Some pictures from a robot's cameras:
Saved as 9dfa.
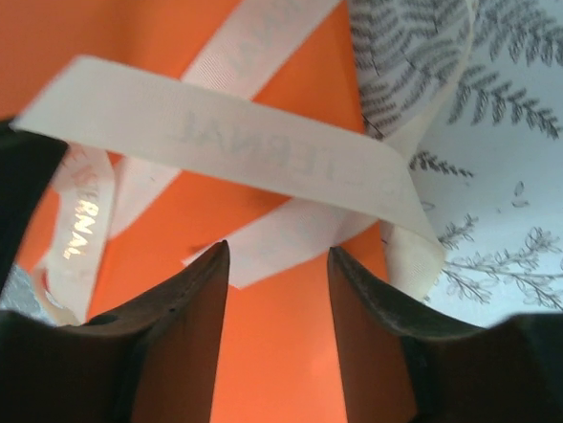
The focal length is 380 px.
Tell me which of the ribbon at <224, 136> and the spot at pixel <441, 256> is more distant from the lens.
The spot at pixel <441, 256>
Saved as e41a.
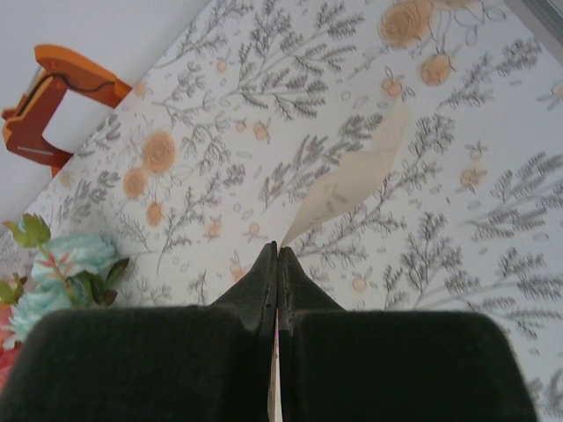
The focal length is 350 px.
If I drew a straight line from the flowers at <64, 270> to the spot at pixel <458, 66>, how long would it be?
340 mm
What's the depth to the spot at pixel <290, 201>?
257 mm
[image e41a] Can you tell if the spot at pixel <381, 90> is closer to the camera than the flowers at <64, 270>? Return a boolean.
True
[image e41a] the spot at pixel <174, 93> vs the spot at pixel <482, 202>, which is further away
The spot at pixel <174, 93>
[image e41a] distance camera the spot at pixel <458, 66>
207 mm
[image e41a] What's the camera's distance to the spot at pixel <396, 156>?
224 mm
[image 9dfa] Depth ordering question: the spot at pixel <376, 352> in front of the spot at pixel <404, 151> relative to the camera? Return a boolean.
True
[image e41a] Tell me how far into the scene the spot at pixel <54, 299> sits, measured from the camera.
293 mm
